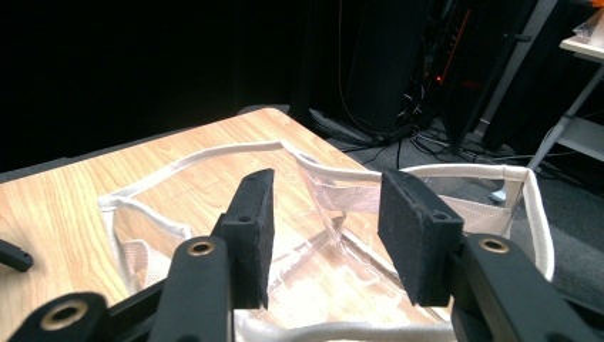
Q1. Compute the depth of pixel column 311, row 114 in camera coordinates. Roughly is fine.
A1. about 70 in

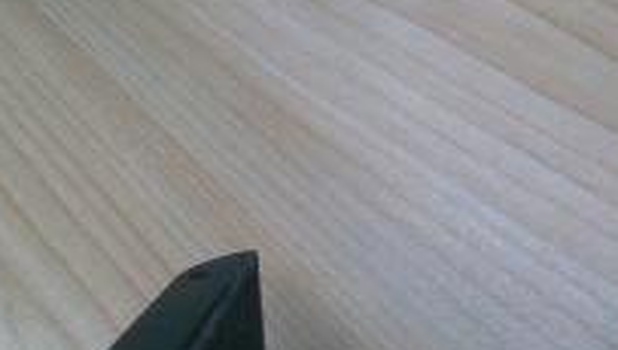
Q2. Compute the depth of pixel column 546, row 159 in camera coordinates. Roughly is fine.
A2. about 5 in

